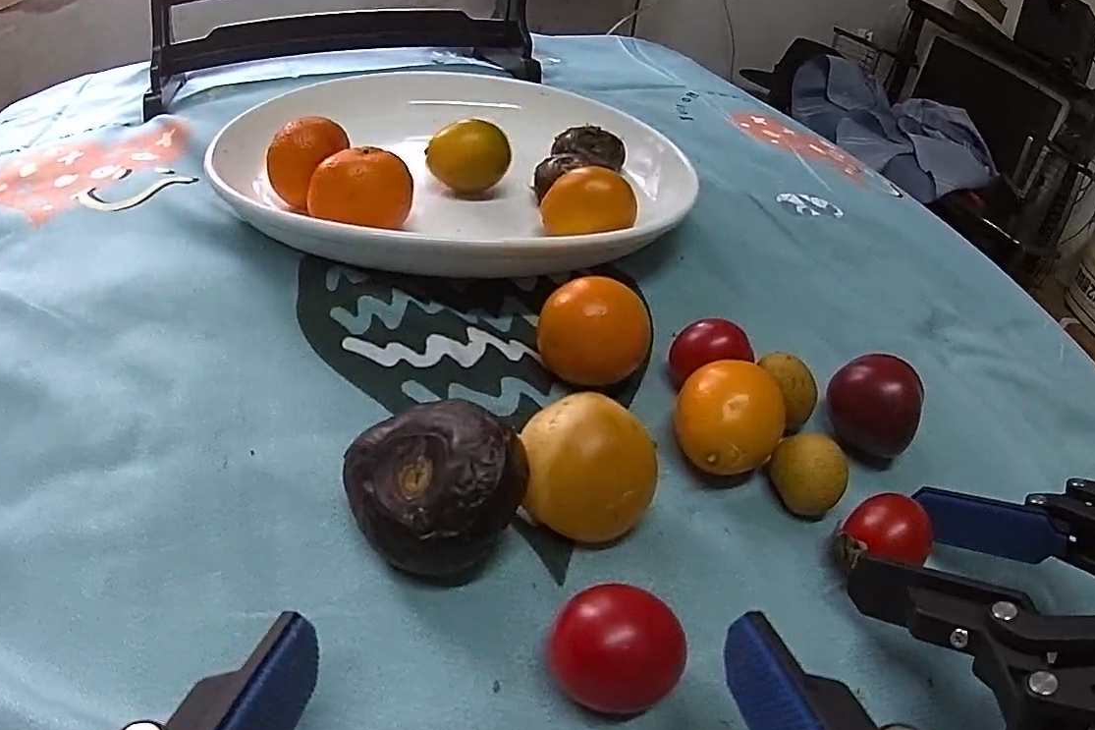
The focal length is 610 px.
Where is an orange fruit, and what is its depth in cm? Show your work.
Pixel: (593, 329)
Opposite edges: (537, 331), (651, 331)
Apparent size = 651 - 537 = 114 px
Physical size: about 3.9 cm
Depth = focal length * physical size / apparent size = 610 * 3.9 / 114 = 20.9 cm
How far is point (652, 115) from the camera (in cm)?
43.8
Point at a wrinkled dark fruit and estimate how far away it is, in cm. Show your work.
Pixel: (440, 476)
Opposite edges: (359, 526), (524, 452)
Apparent size = sqrt((524 - 359)^2 + (526 - 452)^2) = 181 px
Physical size: about 4.4 cm
Depth = focal length * physical size / apparent size = 610 * 4.4 / 181 = 14.8 cm
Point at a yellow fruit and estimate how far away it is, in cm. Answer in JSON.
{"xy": [805, 467], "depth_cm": 17.2}
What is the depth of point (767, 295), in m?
0.27
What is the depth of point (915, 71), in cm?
111.2
